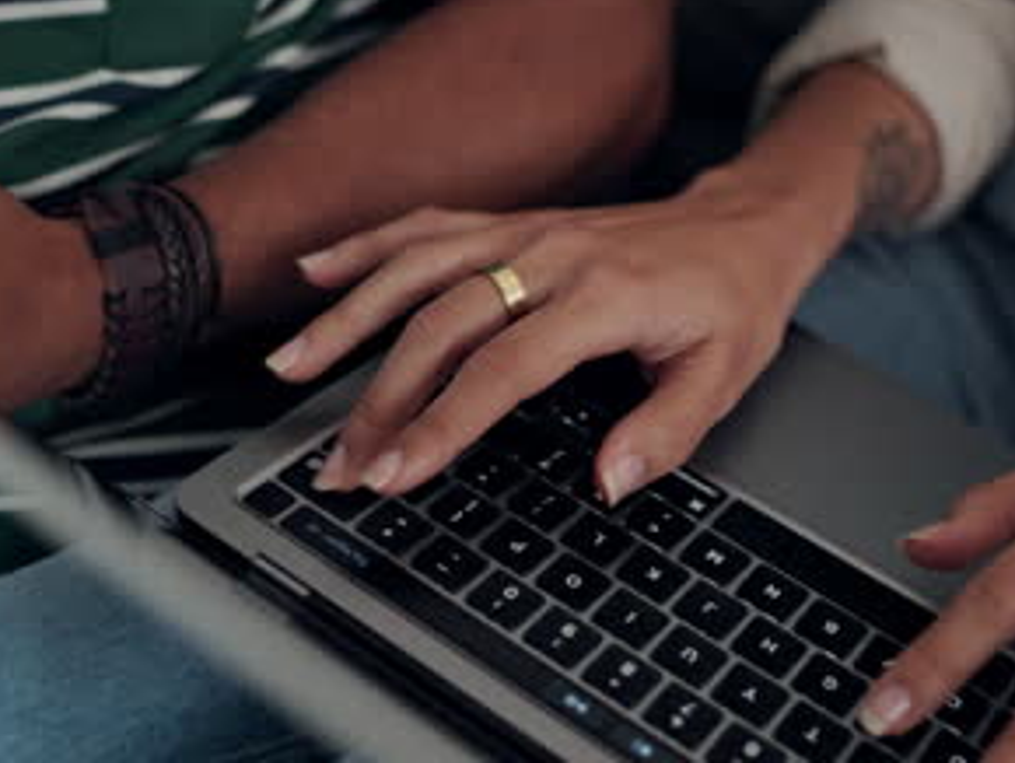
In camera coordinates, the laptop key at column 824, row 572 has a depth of 66.9 cm.
